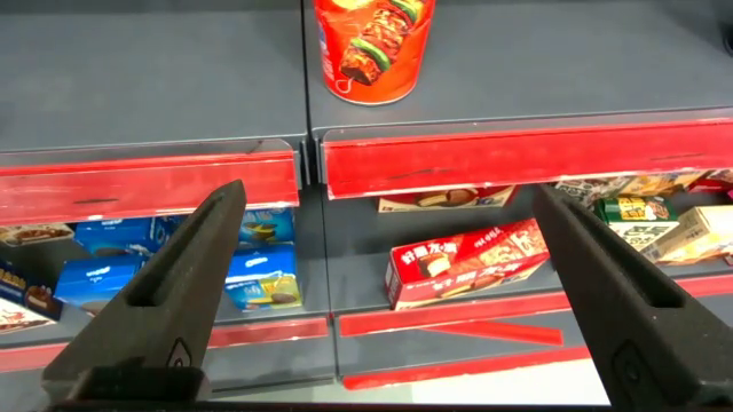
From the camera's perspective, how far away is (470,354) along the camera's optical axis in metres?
0.899

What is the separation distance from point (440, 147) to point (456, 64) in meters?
0.074

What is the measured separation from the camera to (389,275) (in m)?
0.552

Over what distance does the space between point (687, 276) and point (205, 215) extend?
800 mm

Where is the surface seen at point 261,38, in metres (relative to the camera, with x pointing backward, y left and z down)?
(-0.289, 0.079, -0.127)

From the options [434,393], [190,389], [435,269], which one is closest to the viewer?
[190,389]

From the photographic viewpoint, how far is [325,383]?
35.17 inches

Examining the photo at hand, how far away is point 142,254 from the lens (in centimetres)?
51.3

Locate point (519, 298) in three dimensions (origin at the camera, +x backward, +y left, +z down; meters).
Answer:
(-0.612, -0.253, 0.155)

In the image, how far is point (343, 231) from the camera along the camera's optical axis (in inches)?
25.69

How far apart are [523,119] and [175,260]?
0.236m

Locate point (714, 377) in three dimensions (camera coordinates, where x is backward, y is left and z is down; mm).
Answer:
(-62, -58, 29)

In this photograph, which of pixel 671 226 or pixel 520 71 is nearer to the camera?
pixel 520 71

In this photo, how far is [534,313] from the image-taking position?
627mm

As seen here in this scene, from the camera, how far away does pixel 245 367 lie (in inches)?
31.44

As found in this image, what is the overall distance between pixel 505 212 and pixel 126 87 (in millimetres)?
603

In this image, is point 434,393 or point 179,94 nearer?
point 179,94

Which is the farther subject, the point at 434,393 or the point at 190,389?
the point at 434,393

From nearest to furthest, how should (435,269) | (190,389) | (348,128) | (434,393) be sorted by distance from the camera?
1. (190,389)
2. (348,128)
3. (435,269)
4. (434,393)

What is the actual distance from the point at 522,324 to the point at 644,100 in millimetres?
772

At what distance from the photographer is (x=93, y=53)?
0.893 feet

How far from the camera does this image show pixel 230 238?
0.108 meters

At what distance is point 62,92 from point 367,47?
0.683 ft
